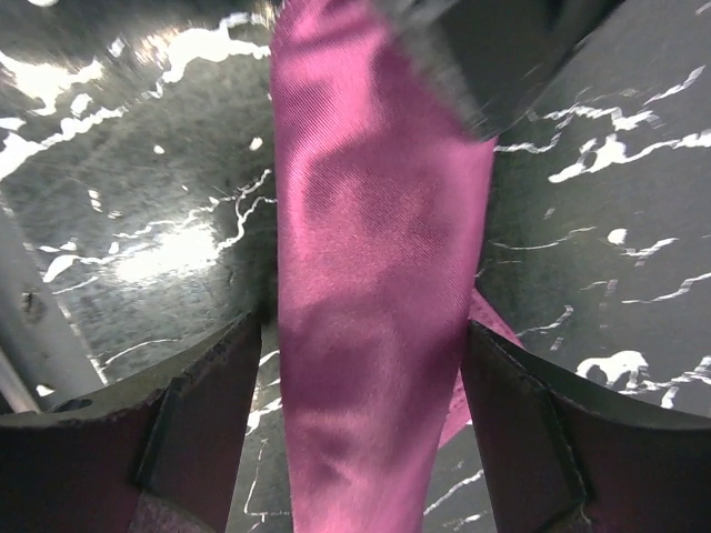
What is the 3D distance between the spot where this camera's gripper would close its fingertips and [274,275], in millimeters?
33

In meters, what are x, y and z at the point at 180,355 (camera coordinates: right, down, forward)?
(-0.044, 0.021, 0.107)

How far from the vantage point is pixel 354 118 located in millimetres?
115

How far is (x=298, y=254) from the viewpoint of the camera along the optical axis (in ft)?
0.413

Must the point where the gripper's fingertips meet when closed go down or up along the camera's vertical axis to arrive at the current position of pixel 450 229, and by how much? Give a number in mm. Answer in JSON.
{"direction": "up", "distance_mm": 31}

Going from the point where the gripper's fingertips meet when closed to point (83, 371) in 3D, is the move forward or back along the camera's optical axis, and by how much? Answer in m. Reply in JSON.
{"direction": "forward", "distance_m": 0.023}

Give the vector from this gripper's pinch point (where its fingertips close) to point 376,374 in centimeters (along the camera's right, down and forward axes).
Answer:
(0.7, 1.2, -1.8)

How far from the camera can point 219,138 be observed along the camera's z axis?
136mm

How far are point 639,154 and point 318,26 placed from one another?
119mm

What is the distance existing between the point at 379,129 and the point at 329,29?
0.027m

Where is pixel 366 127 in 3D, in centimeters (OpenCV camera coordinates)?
(0.2, -3.8, 11.5)

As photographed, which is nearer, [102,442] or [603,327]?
[102,442]

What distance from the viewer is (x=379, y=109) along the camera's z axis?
0.114 metres

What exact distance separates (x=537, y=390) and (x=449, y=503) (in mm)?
133

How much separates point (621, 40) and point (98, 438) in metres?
0.175

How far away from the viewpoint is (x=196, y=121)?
133mm

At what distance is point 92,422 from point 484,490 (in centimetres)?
17.7

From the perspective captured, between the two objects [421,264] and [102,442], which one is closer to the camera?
[102,442]

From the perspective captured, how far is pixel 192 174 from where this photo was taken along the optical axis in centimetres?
13.8

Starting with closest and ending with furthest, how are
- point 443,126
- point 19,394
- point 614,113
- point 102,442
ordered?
point 102,442
point 443,126
point 614,113
point 19,394

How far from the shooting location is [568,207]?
15.5cm

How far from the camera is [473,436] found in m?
0.182

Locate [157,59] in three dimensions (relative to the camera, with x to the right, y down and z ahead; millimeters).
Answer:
(-60, -63, 127)

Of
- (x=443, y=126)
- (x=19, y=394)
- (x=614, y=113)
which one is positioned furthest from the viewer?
(x=19, y=394)

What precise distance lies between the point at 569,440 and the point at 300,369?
0.082 metres

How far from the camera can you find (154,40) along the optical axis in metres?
0.125

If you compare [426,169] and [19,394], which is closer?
[426,169]
